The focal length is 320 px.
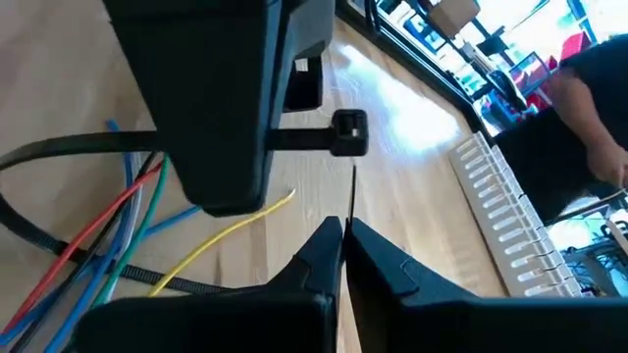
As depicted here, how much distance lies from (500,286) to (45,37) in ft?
1.306

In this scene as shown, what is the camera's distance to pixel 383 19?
49.8 cm

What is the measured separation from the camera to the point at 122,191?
0.129 metres

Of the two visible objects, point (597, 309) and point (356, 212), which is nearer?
point (597, 309)

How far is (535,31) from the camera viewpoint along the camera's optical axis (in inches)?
124.49

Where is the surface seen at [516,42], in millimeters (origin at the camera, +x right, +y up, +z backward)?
(2068, 1385, -3227)

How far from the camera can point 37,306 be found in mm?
93

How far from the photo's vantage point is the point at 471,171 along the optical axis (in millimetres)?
396

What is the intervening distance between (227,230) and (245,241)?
0.035 feet

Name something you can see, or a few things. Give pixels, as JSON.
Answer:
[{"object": "black zip tie", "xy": [59, 151]}]

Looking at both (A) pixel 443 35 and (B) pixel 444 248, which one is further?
(A) pixel 443 35

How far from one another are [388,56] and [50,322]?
48.1 cm

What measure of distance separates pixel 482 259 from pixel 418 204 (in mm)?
101

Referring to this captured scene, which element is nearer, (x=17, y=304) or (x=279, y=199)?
(x=17, y=304)

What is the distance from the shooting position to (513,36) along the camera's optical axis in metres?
3.217

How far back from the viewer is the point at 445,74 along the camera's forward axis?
600mm

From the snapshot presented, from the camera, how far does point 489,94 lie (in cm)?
318.0

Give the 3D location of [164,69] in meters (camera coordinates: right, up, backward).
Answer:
(-0.029, 0.021, -0.061)
